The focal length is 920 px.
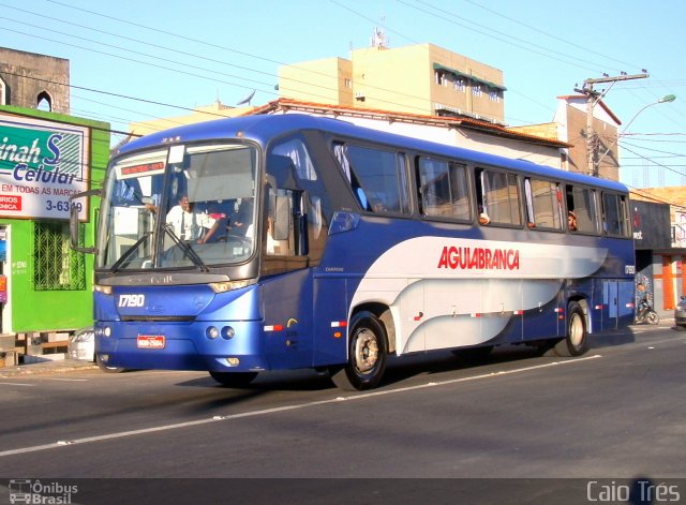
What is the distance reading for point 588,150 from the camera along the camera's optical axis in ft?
126

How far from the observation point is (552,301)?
1816 centimetres

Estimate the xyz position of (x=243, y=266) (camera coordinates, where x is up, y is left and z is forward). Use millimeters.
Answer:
(-166, 1180, 10906)

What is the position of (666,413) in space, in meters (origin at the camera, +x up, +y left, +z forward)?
(-1.90, -3.83, 10.85)

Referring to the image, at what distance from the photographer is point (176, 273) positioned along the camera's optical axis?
36.6 feet

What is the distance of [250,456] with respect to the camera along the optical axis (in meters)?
8.28

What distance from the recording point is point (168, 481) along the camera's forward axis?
23.7ft

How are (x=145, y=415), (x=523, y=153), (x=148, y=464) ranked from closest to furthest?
(x=148, y=464) < (x=145, y=415) < (x=523, y=153)

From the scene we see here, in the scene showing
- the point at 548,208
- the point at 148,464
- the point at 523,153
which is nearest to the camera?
the point at 148,464

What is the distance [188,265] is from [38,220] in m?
11.9

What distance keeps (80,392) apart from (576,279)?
33.8ft

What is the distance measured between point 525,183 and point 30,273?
1177cm

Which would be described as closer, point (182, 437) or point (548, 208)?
point (182, 437)

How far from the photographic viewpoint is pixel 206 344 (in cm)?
1096

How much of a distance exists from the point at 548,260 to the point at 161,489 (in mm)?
12280

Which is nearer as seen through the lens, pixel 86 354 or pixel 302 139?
pixel 302 139

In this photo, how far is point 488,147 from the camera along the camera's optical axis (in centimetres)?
3819

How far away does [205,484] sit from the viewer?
7.16m

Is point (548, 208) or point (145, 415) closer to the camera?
point (145, 415)

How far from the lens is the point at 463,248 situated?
598 inches

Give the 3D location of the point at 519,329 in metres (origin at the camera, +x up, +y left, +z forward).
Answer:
(-1.42, -3.25, 16.89)

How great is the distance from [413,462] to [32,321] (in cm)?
1582

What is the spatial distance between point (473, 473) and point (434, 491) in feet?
2.46
